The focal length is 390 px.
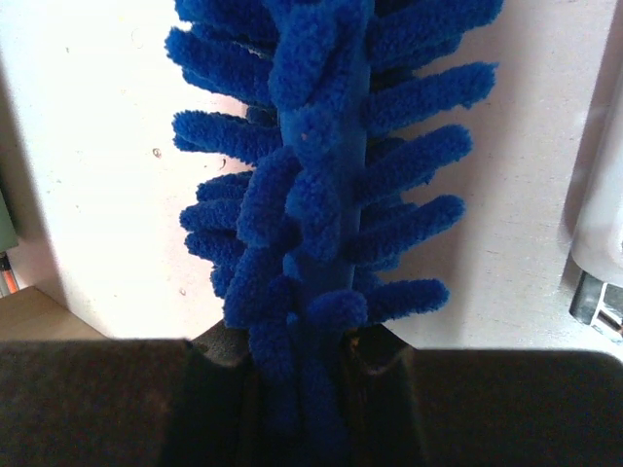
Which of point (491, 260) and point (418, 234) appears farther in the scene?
point (491, 260)

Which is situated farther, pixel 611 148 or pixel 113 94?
pixel 113 94

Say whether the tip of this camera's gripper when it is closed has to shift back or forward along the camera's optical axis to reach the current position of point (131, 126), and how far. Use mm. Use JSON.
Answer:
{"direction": "forward", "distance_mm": 34}

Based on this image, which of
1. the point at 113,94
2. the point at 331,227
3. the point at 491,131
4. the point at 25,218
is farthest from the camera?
the point at 25,218

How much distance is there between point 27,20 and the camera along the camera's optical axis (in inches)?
7.81

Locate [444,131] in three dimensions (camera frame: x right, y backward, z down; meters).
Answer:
(0.029, -0.083, -0.023)

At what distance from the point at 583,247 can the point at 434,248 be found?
0.041 metres

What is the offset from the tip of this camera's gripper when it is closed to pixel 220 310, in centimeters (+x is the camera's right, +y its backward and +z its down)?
(-4.5, -5.0, 2.1)

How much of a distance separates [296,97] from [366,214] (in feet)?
0.136

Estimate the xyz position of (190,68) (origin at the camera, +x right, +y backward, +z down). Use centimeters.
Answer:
(-2.7, -8.8, -3.9)

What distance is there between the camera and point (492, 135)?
103 mm

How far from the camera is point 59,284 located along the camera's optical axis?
0.306 meters

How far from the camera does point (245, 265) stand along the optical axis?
82mm

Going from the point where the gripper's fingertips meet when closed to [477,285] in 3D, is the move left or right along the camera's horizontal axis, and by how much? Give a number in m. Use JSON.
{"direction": "right", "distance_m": 0.054}

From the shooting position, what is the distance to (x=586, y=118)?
0.091 m

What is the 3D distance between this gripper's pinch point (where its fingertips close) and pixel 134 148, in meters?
0.112

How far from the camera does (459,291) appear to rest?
0.408 feet

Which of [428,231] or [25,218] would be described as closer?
[428,231]

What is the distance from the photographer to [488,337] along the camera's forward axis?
0.125 meters

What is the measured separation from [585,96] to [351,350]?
0.262ft

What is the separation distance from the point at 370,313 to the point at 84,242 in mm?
231

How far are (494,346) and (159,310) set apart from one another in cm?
18.8

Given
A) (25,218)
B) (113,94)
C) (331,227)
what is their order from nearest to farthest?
(331,227)
(113,94)
(25,218)

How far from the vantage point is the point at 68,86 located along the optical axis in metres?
0.200

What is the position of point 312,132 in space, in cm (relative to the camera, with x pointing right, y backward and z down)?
(0.1, -7.5, -2.0)

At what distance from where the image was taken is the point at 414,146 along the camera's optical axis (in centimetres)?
8.5

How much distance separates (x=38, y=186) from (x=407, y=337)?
280 mm
